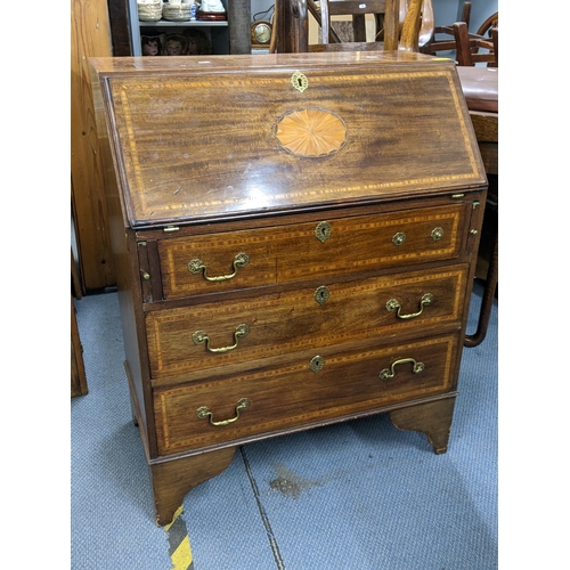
Estimate how far from the lens the inlaid fan marquetry oval at column 311, row 132 is. Use m. Answer in a sentence.
From the look of it, the inlaid fan marquetry oval at column 311, row 132 is 1.90 metres from the camera.

What's the range from the camera to the bureau top drawer at column 308, row 251, in m? Answer in a sentence.
The bureau top drawer at column 308, row 251 appears at a camera distance of 1.90 metres.

distance from camera to the drawer front at column 301, row 319, in m? Answer in a sentence.
The drawer front at column 301, row 319 appears at a camera distance of 1.97 metres.

I want the one farther from the camera, the surface at column 91, row 34 or the surface at column 295, row 144. Answer in a sentence.
When the surface at column 91, row 34 and the surface at column 295, row 144 are compared by camera distance, the farther is the surface at column 91, row 34.

Distance from camera to the surface at column 410, row 366: does it exceed 4.3 metres?
no

Measure the straight-line distance from the mahogany bureau at column 286, row 247 to the drawer front at column 301, row 319. Use m. Answer in a sentence.
A string stretched from the mahogany bureau at column 286, row 247 to the drawer front at column 301, row 319 would measure 0.19 metres.

